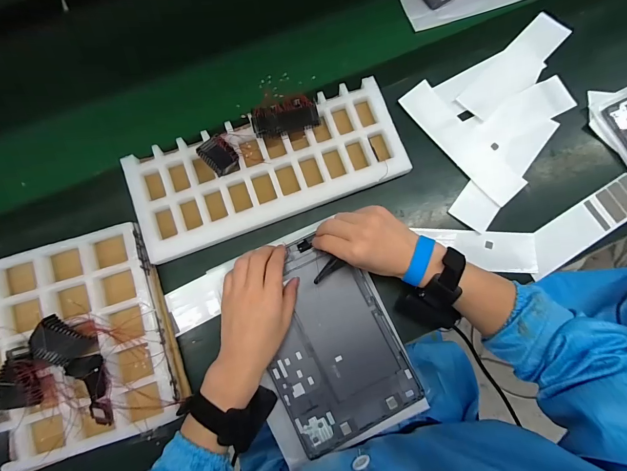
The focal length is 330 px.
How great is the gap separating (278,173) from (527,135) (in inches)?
14.86

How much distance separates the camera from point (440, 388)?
0.51 metres

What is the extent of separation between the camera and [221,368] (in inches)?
14.23

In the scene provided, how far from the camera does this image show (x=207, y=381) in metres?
0.36

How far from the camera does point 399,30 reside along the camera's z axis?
1.705 feet

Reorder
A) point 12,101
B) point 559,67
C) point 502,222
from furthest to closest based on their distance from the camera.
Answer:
point 12,101 > point 559,67 > point 502,222

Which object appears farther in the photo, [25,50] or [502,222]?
[25,50]

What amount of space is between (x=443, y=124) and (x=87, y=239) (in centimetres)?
52.2

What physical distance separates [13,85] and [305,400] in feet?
2.75

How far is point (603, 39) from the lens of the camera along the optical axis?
0.52 m

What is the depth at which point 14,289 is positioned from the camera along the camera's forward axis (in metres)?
0.43

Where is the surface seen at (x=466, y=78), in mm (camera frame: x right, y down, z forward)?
(236, -242, 502)

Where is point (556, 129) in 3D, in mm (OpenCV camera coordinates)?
(365, -159, 489)

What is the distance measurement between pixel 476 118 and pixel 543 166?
11.8 cm

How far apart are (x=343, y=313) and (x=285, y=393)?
4.96 inches

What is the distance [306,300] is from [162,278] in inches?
7.77

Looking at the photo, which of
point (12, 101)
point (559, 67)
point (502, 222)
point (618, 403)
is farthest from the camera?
point (12, 101)

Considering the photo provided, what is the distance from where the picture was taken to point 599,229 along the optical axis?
1.537 feet

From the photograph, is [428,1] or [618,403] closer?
[618,403]

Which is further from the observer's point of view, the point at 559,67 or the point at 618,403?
the point at 559,67

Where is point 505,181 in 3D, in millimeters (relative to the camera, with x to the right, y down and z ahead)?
(282, -80, 477)

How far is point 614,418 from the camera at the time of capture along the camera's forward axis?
10.13 inches

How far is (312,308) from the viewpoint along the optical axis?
0.44m
